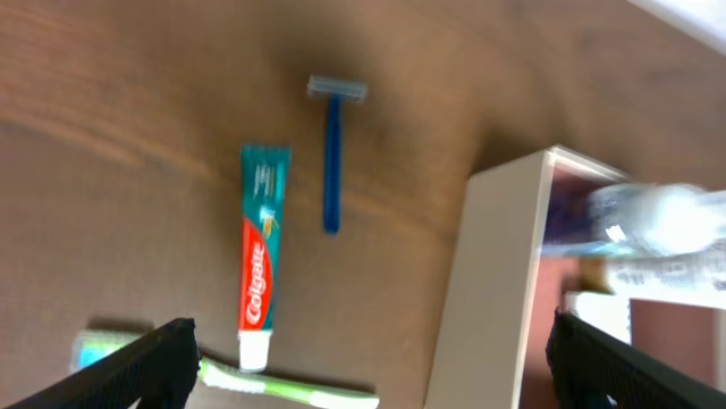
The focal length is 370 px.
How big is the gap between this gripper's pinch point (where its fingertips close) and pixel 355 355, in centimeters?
18.4

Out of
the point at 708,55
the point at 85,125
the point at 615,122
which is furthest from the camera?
the point at 708,55

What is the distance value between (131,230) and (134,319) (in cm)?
5.5

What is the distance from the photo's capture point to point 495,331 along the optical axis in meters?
0.226

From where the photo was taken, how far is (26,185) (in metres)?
0.216

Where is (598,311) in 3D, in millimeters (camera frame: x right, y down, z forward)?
(194, 89, 305)

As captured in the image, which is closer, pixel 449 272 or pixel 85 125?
pixel 85 125

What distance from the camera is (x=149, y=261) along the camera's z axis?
23.0 cm

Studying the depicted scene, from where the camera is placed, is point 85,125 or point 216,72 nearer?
point 85,125

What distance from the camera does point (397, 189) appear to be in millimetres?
294

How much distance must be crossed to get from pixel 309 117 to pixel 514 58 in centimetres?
21.6

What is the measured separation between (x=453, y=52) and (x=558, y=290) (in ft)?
0.768

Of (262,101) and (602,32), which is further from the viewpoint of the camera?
(602,32)

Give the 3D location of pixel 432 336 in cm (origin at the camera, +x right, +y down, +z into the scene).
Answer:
(5.2, 10.2, 28.6)

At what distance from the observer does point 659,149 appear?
0.407 metres

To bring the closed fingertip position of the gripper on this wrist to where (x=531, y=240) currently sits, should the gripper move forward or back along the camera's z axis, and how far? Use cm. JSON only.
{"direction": "forward", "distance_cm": 12.6}

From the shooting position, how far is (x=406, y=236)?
0.954 ft

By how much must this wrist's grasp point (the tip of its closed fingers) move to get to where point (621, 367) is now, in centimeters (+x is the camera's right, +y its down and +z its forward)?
(4.6, -0.5, -3.1)

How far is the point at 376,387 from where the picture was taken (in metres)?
0.265

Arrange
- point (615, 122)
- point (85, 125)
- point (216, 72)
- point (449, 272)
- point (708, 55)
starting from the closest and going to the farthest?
1. point (85, 125)
2. point (216, 72)
3. point (449, 272)
4. point (615, 122)
5. point (708, 55)

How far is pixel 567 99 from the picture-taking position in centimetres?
37.1

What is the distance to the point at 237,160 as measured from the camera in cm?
25.7

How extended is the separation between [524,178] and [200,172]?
8.61 inches

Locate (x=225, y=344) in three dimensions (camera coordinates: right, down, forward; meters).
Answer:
(-0.091, 0.090, 0.238)

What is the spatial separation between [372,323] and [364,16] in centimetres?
24.8

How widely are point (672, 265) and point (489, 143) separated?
163 mm

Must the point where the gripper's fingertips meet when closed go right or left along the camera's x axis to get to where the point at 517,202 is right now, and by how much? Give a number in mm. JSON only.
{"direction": "right", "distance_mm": 102}
